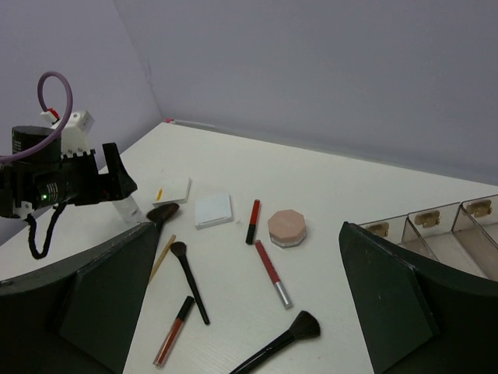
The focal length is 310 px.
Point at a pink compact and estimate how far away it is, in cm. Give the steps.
Location: (286, 227)
Endpoints: (284, 209), (290, 247)
Span in the image = √((290 − 284)² + (247 − 209)²) = 38 px
True span ≈ 6.8 cm
Distance from the camera = focal length × true span ÷ span in the image = 310 × 6.8 ÷ 38 = 55.5 cm
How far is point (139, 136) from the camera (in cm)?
95.8
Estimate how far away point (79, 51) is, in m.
0.750
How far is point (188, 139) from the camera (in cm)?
86.8
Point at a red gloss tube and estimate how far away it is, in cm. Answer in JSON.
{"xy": [173, 331], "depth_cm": 44.0}
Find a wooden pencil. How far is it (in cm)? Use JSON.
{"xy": [162, 257], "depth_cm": 55.7}
